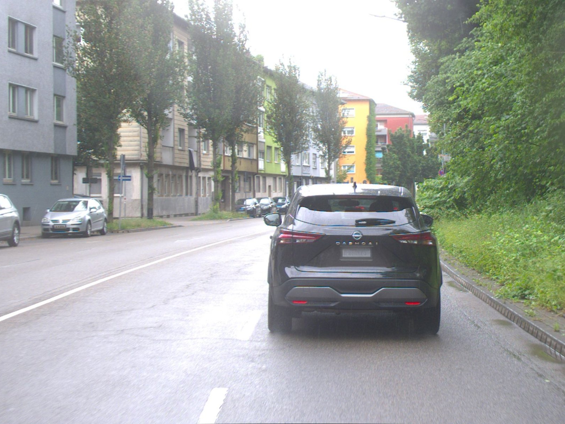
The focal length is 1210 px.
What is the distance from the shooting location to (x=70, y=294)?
17.6 metres

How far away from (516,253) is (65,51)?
41318mm

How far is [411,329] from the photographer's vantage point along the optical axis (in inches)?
454

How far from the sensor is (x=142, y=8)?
52046 mm

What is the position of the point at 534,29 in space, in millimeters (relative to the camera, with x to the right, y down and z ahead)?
(4204, -3020, 20111)

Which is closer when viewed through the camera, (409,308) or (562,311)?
(409,308)

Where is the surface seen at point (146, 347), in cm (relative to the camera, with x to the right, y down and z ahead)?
(-133, 131, 1183)

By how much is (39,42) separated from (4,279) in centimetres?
3346

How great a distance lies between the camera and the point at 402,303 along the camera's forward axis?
38.2 feet

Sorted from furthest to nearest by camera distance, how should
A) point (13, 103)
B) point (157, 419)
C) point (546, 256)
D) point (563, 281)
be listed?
point (13, 103), point (546, 256), point (563, 281), point (157, 419)

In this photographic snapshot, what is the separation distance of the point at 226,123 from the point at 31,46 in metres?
23.6

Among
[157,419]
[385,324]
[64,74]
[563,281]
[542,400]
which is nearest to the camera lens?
[157,419]

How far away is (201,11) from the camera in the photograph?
7459 cm

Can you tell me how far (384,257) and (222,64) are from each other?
6332cm

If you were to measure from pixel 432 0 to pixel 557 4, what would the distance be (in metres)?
26.3

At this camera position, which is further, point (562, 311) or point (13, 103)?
point (13, 103)

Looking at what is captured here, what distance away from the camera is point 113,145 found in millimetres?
62045

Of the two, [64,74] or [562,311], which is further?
[64,74]

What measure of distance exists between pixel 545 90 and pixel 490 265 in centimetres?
302

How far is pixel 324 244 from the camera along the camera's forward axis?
1169 cm

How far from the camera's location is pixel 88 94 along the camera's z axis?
58.7m

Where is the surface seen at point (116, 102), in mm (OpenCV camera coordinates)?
(-6856, -4495, 50004)

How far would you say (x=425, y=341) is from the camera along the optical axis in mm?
12012
